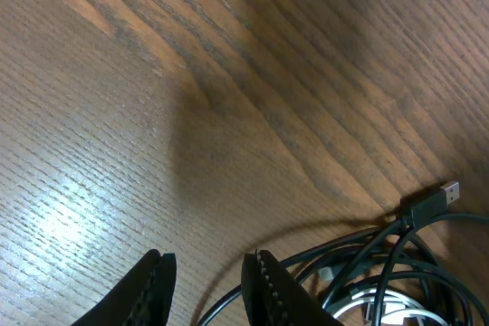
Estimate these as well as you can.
Is the black USB plug at (427, 207) left or right of the gripper, and by how much?
Right by 5.5 inches.
Moving forward 2 inches along where it's aimed, does the hand stay short of the black USB plug at (427, 207)?
Yes.
